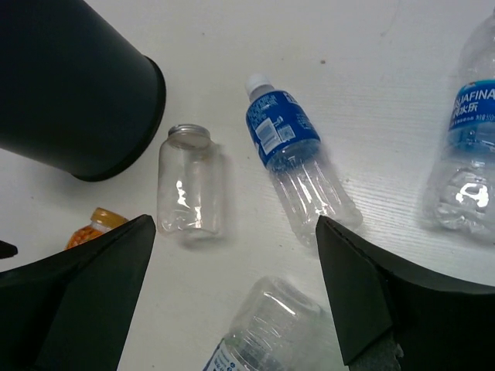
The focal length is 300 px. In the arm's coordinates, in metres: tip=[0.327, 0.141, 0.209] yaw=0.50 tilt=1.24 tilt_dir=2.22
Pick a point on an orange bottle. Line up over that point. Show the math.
Orange bottle: at (105, 220)
Spot straight below the gripper: (313, 260)
Gap right in the picture ≈ -0.263 m
Gap up in the picture ≈ 0.055 m
Picture right, in the arm's axes = (cos(yaw), sin(yaw)) = (cos(0.50), sin(0.50)) = (0.878, 0.479)
Picture up, in the arm's axes = (-sin(yaw), cos(yaw)) = (-0.479, 0.878)
Move = gap right · picture right + gap up · picture up = -0.263 · (0.878, 0.479) + 0.055 · (-0.479, 0.878) = (-0.257, -0.078) m
New position = tip + move = (0.327, 0.141) + (-0.257, -0.078) = (0.070, 0.063) m
Distance to move = √((-0.257)² + (-0.078)²) = 0.269 m
Lined up before the move (within 0.02 m)? 0.269 ≥ 0.02, so no
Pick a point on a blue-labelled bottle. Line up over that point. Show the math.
Blue-labelled bottle: at (291, 151)
Spot straight below the gripper: (313, 260)
Gap right in the picture ≈ -0.004 m
Gap up in the picture ≈ 0.100 m
Picture right, in the arm's axes = (cos(yaw), sin(yaw)) = (cos(0.50), sin(0.50)) = (0.878, 0.479)
Picture up, in the arm's axes = (-sin(yaw), cos(yaw)) = (-0.479, 0.878)
Move = gap right · picture right + gap up · picture up = -0.004 · (0.878, 0.479) + 0.100 · (-0.479, 0.878) = (-0.051, 0.086) m
New position = tip + move = (0.327, 0.141) + (-0.051, 0.086) = (0.276, 0.227) m
Distance to move = √((-0.051)² + 0.086²) = 0.100 m
Lined up before the move (within 0.02 m)? 0.100 ≥ 0.02, so no
